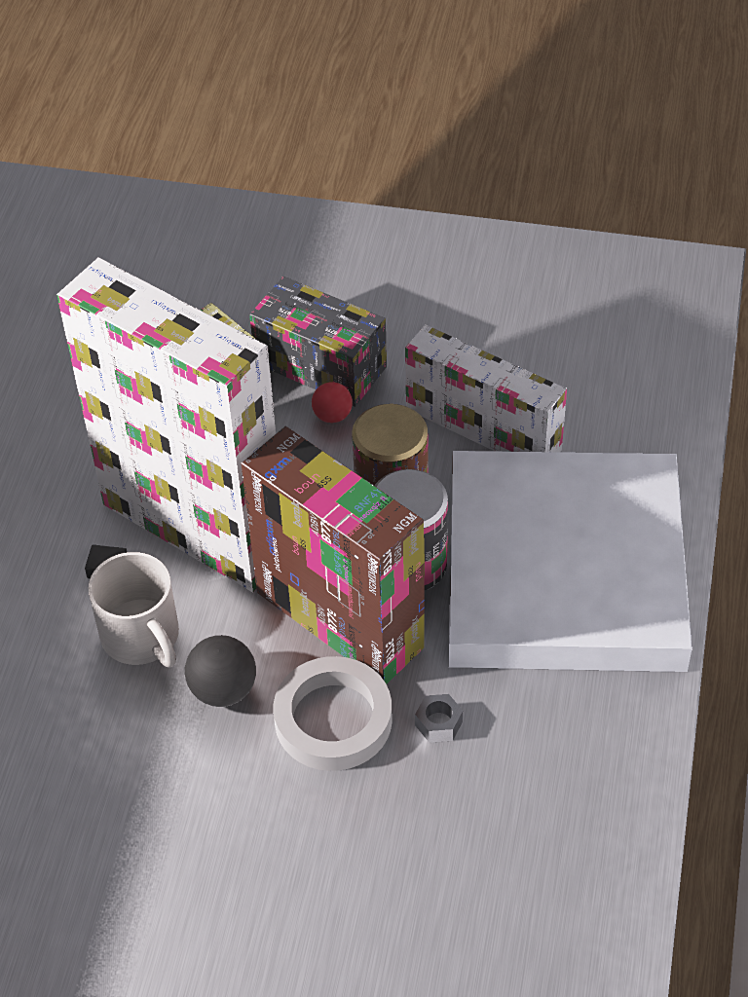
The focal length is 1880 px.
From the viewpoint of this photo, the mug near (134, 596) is 1.84 m away.
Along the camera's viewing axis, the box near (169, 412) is 1.71 m out.
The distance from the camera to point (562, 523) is 1.85 m.
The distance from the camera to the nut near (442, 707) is 1.75 m.
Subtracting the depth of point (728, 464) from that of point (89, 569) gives -1.11 m.
